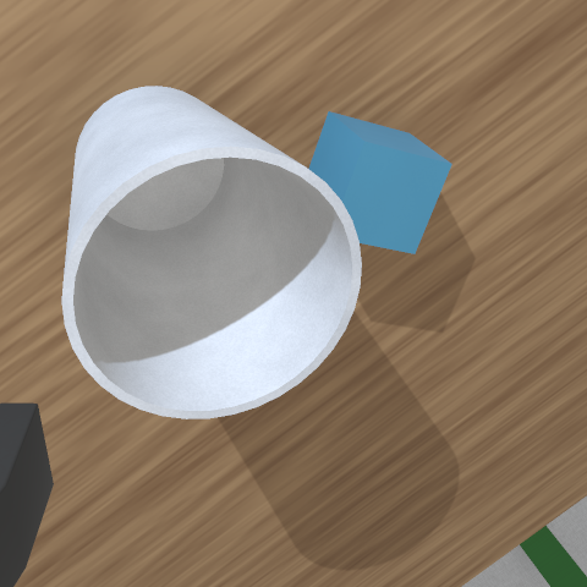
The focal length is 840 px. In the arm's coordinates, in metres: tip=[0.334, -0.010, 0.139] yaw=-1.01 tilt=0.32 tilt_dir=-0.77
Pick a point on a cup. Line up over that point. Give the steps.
Cup: at (199, 259)
Going straight down, the gripper lands at: (153, 118)
Error right in the picture ~ 0.010 m
Error up in the picture ~ -0.049 m
Picture right, in the arm's axes = (cos(yaw), sin(yaw)) = (cos(-1.01), sin(-1.01)) = (0.532, -0.847)
Picture up, in the arm's axes = (-sin(yaw), cos(yaw)) = (0.847, 0.532)
Move = error right * picture right + error up * picture up = 0.010 * (0.532, -0.847) + (-0.049) * (0.847, 0.532) = (-0.036, -0.035) m
Target = tip + move = (0.334, -0.010) + (-0.036, -0.035) = (0.298, -0.045) m
Distance to move = sqrt((-0.036)**2 + (-0.035)**2) = 0.050 m
Lined up already (within 0.02 m)? 0.050 >= 0.02, so no
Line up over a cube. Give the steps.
Cube: at (380, 180)
Going straight down, the gripper lands at: (153, 118)
Error right in the picture ~ 0.080 m
Error up in the picture ~ -0.021 m
Picture right, in the arm's axes = (cos(yaw), sin(yaw)) = (cos(-1.01), sin(-1.01)) = (0.532, -0.847)
Picture up, in the arm's axes = (-sin(yaw), cos(yaw)) = (0.847, 0.532)
Move = error right * picture right + error up * picture up = 0.080 * (0.532, -0.847) + (-0.021) * (0.847, 0.532) = (0.025, -0.079) m
Target = tip + move = (0.334, -0.010) + (0.025, -0.079) = (0.359, -0.089) m
Distance to move = sqrt(0.025**2 + (-0.079)**2) = 0.083 m
Lined up already (within 0.02 m)? 0.083 >= 0.02, so no
